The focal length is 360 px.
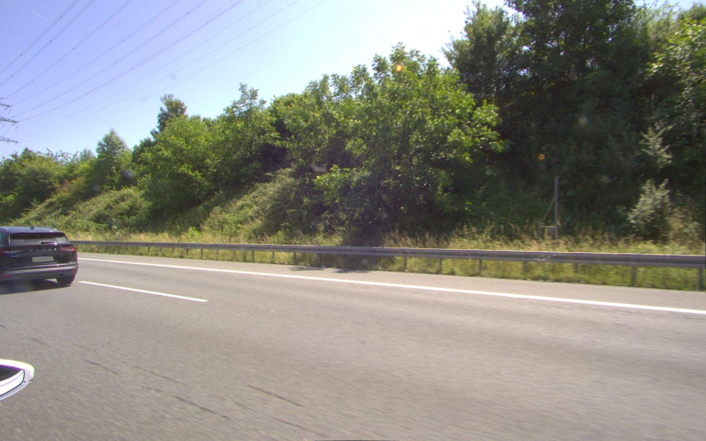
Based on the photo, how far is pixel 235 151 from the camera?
28.6m

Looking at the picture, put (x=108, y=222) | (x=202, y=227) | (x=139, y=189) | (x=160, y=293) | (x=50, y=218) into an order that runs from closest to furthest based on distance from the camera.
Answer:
(x=160, y=293), (x=202, y=227), (x=108, y=222), (x=139, y=189), (x=50, y=218)

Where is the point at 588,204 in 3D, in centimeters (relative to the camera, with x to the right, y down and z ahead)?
(929, -86, 1428)

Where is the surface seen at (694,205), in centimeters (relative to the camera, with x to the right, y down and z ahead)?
(1187, -71, 1259)

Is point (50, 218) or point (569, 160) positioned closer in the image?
point (569, 160)

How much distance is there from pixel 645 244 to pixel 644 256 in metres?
1.92

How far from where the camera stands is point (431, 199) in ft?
52.1

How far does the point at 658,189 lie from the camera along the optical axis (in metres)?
14.3

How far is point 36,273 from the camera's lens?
8.67 meters

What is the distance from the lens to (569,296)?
8.11 m

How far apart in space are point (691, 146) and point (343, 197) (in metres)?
15.9

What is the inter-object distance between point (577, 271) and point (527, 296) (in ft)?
10.8

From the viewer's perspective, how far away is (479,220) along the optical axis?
16.1m

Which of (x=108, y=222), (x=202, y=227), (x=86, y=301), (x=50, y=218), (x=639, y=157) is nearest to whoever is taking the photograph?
(x=86, y=301)

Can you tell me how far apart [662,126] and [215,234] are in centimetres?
2336

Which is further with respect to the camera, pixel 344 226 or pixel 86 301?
pixel 344 226

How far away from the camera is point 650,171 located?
13837mm

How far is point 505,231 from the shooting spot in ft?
47.3

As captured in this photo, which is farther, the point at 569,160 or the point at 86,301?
the point at 569,160

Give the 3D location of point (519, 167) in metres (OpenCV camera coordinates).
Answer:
(8.74, -3.05, 19.03)

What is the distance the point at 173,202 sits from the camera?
2842 centimetres

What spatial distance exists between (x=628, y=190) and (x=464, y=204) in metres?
5.91

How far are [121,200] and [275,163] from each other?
619 inches
